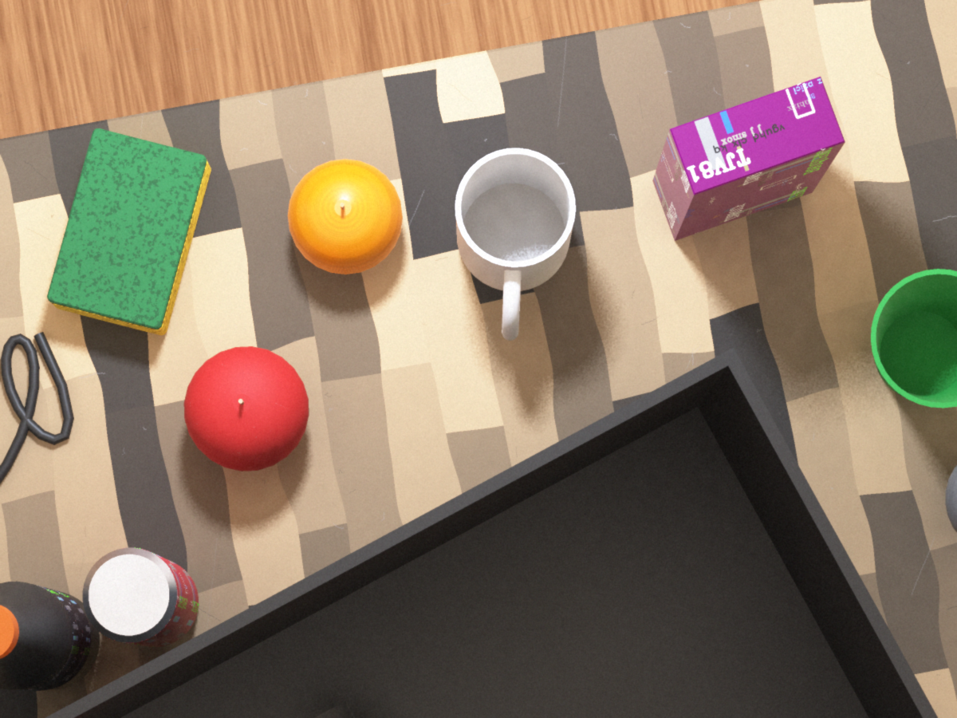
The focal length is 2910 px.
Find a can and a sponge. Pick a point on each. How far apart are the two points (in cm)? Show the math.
Can: at (139, 598), depth ≈ 162.0 cm
Sponge: at (129, 231), depth ≈ 174.5 cm
Gap in the image plane ≈ 21.1 cm
Depth gap = 174.5 − 162.0 = 12.5 cm
Straight-line distance = √(gap in the image plane² + depth gap²) = √(21.1² + 12.5²) = 24.5 cm
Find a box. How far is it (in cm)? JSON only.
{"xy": [746, 158], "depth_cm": 161.9}
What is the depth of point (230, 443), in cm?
170.3
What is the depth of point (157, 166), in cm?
175.0
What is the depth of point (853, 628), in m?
1.60
